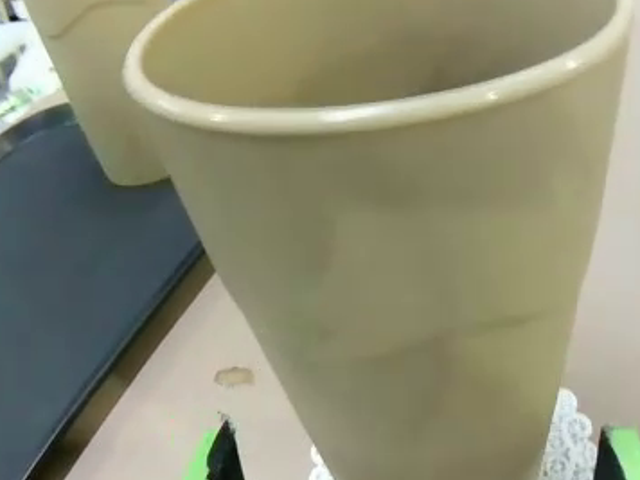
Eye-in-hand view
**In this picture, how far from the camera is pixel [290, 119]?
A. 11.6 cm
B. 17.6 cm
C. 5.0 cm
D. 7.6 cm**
D

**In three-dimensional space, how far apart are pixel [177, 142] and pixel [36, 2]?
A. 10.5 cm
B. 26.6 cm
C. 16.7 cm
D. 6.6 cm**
B

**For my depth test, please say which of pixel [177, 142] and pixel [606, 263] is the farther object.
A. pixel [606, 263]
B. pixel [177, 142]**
A

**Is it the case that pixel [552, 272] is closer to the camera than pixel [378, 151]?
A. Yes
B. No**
B

